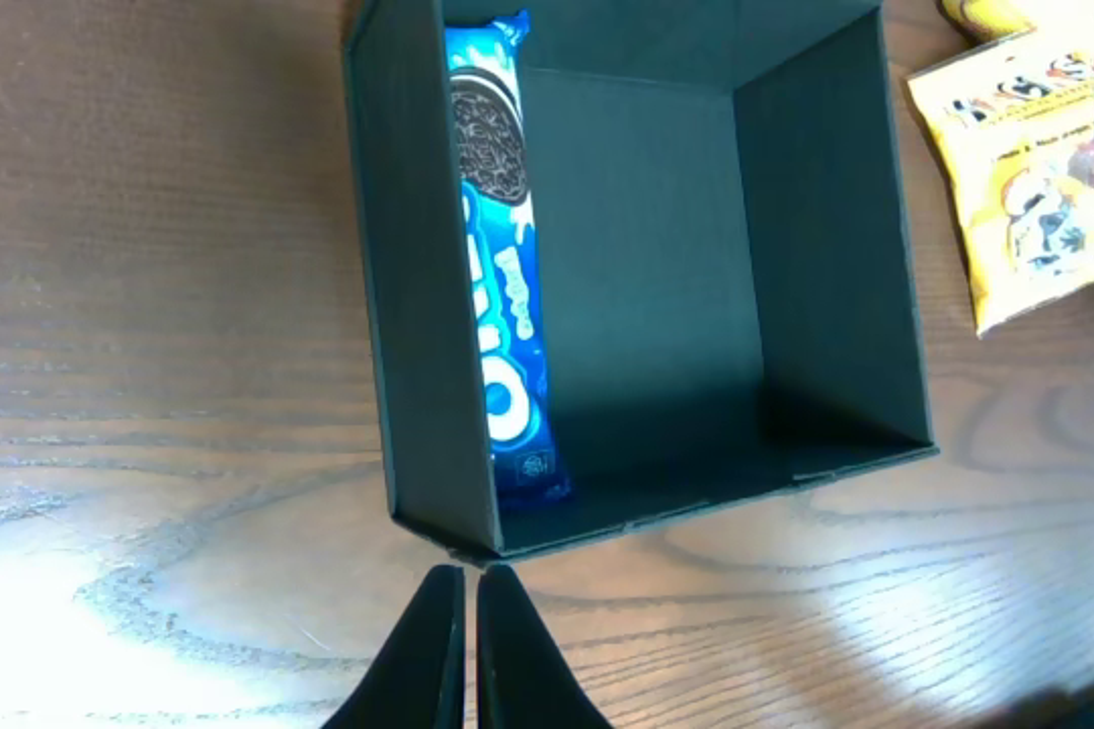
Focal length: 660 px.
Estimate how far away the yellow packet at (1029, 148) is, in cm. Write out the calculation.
True span ≈ 15.6 cm
Edge pixels: (1000, 41), (1069, 293)
Span in the image = √((1069 - 1000)² + (293 - 41)²) = 261 px
Distance from the camera = focal length · true span / span in the image = 660 · 15.6 / 261 = 39.4 cm
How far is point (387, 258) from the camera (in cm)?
22.8
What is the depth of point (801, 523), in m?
0.334
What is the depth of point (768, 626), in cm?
32.0
